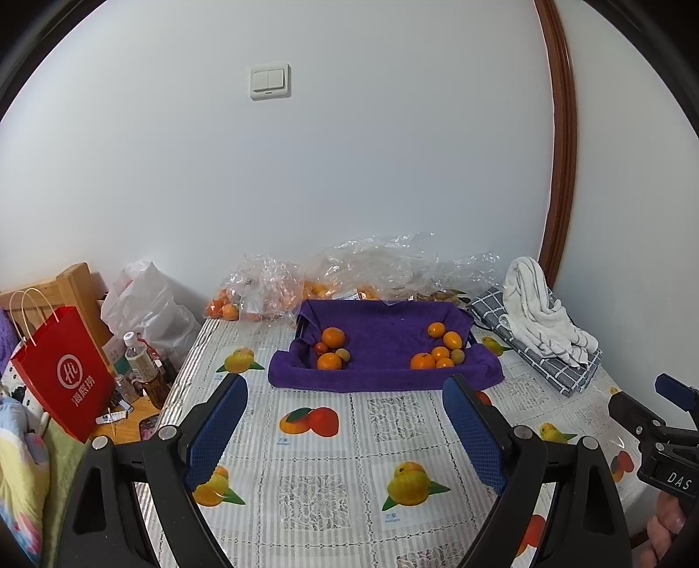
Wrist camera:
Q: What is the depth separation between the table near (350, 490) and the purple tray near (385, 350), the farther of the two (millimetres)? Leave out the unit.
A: 218
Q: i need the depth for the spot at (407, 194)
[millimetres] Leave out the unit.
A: 580
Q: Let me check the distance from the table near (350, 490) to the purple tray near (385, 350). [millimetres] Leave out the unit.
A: 264
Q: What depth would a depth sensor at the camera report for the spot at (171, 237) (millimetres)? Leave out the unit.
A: 574
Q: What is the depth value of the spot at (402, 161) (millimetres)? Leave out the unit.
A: 539
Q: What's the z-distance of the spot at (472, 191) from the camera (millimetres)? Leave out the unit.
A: 580
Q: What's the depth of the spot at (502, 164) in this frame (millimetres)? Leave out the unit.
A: 545
